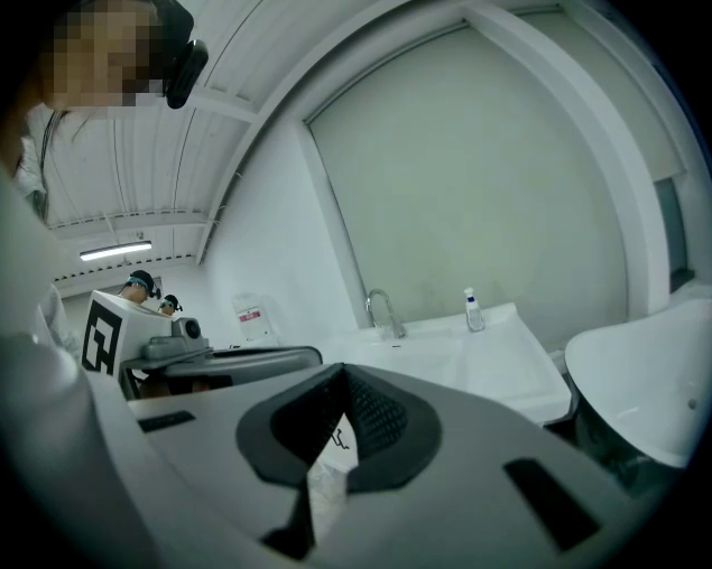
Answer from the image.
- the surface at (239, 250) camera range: 1787 millimeters
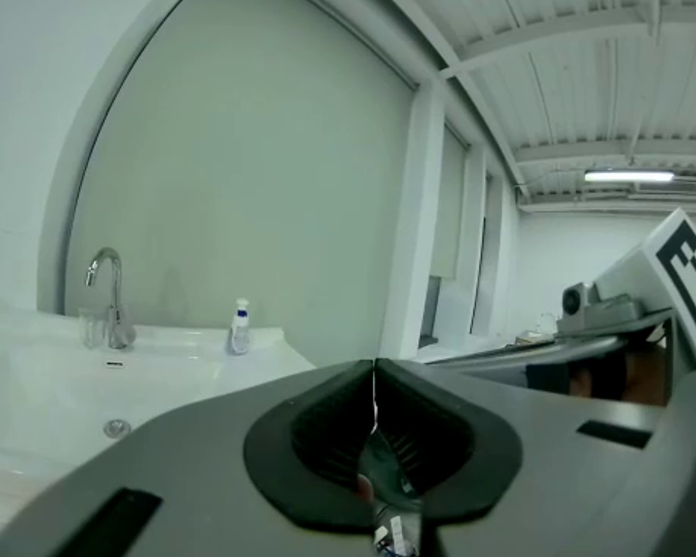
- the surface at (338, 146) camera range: 1074 millimeters
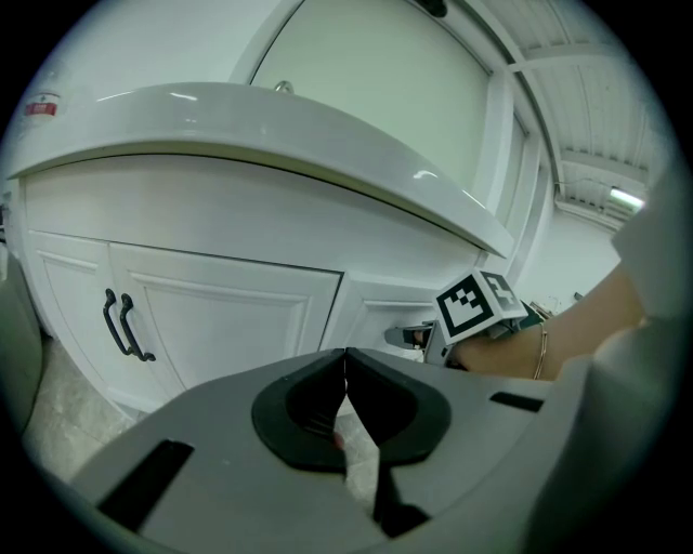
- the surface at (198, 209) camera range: 113 millimeters
